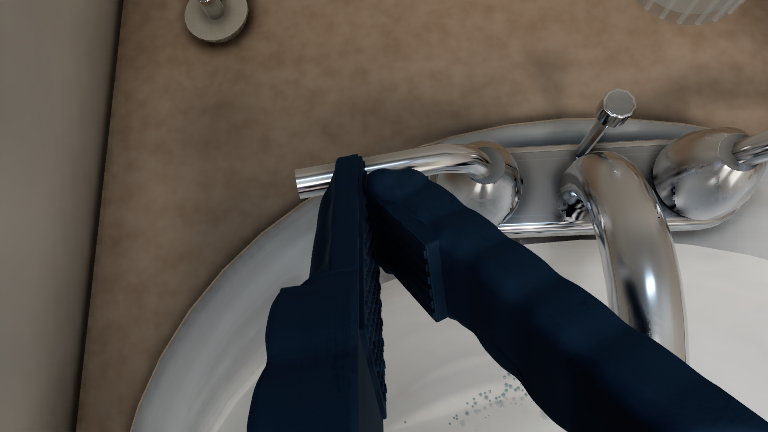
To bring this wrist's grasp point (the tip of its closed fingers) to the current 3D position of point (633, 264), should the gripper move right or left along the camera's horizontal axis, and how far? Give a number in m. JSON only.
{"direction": "right", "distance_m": 0.098}

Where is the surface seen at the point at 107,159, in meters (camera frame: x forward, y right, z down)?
(0.329, -0.175, -0.036)

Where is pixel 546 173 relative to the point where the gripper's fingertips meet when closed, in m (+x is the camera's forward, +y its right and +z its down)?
(0.067, 0.089, -0.013)

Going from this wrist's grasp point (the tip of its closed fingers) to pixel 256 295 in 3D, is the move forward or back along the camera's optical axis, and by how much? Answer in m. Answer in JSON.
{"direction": "forward", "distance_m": 0.083}

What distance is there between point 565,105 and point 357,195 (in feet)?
0.64

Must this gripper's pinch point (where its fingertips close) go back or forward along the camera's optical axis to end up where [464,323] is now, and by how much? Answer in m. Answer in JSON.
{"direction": "back", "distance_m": 0.048}

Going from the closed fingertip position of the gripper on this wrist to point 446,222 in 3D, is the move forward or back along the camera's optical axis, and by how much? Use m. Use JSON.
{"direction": "back", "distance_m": 0.054}

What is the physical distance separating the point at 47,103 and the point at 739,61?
0.40 m

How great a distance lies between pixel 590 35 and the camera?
0.32 meters

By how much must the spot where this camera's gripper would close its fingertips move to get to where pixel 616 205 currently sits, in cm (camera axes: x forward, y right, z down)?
(0.3, 9.7, 0.5)

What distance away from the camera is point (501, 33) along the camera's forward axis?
12.90 inches

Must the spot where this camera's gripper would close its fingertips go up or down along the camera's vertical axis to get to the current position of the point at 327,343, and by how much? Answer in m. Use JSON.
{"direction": "down", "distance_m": 0.037}

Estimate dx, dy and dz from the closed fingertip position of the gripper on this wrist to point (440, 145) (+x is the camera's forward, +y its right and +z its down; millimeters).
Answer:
(13, 28, -20)

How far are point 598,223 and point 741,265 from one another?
125mm

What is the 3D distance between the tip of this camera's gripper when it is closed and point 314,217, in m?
0.10

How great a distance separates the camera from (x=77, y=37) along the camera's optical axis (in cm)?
31.2

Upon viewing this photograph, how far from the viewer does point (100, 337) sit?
0.30 metres

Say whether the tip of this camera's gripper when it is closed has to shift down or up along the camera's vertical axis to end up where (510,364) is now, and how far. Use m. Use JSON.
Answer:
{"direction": "down", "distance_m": 0.048}

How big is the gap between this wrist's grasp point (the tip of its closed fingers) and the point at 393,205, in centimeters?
4.0

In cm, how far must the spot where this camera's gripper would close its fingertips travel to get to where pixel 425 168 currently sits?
2.7
